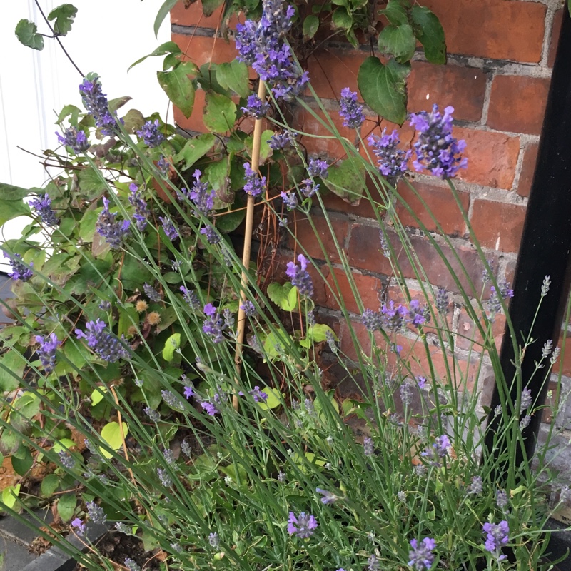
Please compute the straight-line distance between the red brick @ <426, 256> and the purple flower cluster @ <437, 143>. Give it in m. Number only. 0.5
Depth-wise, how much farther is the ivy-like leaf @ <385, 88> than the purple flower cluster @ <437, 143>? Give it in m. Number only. 0.4
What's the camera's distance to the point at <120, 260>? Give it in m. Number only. 1.3
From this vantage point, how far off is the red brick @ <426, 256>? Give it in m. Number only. 1.3
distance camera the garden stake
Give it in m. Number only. 1.3
